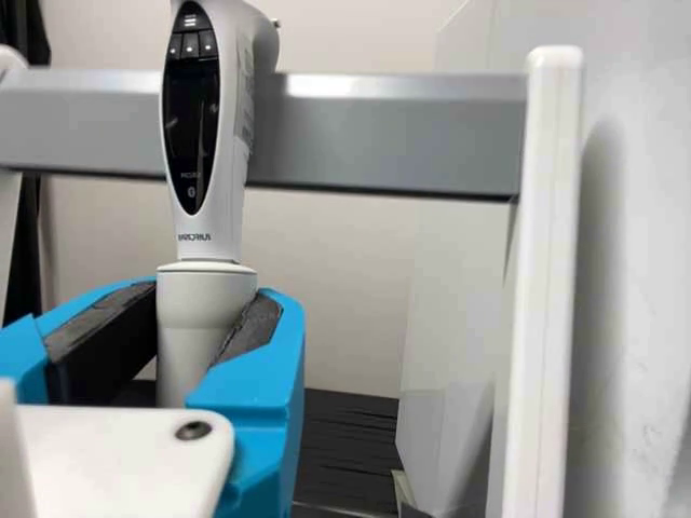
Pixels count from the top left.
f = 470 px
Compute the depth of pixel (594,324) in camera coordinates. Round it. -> From the viewpoint of this photo, pixel (594,324) is 20 cm away.
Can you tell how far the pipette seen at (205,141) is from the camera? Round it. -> The pipette seen at (205,141) is at a depth of 12 cm.
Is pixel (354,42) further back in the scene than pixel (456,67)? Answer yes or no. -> Yes
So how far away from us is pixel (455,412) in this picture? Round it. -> Pixel (455,412) has a depth from the camera of 34 cm.
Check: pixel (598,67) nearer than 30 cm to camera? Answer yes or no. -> Yes
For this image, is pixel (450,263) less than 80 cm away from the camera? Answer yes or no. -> Yes
